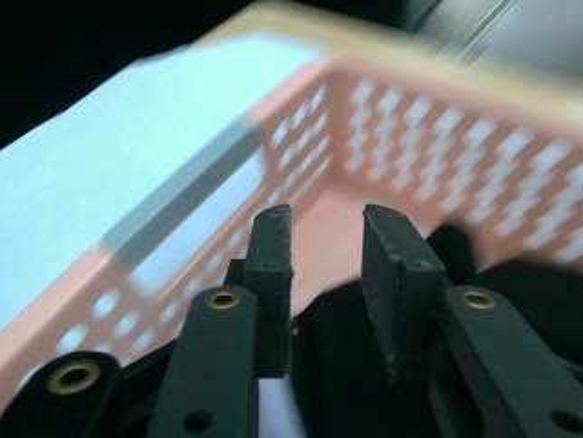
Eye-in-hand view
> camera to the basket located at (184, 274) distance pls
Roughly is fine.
Close to 0.16 metres.
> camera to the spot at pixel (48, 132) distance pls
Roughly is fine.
Close to 0.32 metres.
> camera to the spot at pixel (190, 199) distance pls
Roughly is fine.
Close to 0.15 metres.
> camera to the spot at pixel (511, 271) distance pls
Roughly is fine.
Close to 0.20 metres.
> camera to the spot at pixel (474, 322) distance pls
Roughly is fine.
Close to 0.06 metres.
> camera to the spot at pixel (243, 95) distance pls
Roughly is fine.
Close to 0.34 metres.
